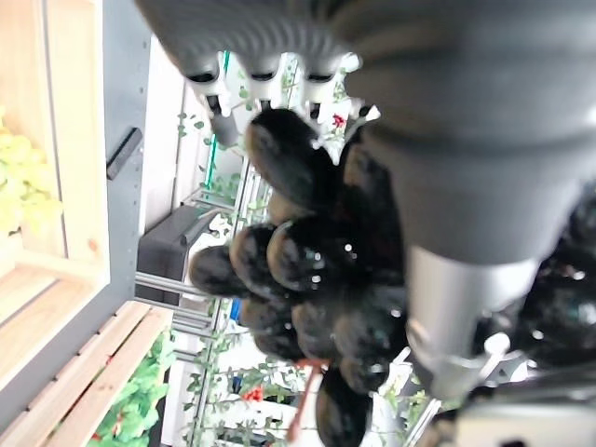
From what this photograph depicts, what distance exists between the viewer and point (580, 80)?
4.7cm

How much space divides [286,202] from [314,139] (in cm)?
2.2

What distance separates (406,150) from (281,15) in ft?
0.14

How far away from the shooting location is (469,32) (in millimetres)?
45

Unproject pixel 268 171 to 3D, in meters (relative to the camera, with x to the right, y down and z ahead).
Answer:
(-0.011, -0.021, 0.091)

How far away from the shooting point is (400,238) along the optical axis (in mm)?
79

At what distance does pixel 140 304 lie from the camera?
2.524ft

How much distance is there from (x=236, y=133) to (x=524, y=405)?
0.16 m

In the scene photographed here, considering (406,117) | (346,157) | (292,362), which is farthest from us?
(292,362)

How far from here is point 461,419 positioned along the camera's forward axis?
0.09 metres

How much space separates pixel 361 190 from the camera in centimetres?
8.1

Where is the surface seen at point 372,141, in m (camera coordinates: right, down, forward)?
(0.015, -0.021, 0.062)

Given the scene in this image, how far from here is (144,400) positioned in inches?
24.43

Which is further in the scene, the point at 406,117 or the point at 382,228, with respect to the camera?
the point at 382,228

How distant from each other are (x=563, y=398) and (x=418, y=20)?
0.308 feet

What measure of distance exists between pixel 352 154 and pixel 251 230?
0.04 m

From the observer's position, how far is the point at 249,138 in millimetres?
92

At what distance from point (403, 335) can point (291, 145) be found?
65mm

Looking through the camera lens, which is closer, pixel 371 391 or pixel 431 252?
pixel 431 252

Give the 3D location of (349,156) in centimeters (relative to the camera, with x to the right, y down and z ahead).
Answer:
(1.2, -2.3, 8.0)

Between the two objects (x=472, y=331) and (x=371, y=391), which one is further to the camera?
(x=371, y=391)

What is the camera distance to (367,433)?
0.368ft

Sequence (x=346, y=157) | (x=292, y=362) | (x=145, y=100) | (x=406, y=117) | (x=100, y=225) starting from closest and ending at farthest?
(x=406, y=117)
(x=346, y=157)
(x=292, y=362)
(x=100, y=225)
(x=145, y=100)
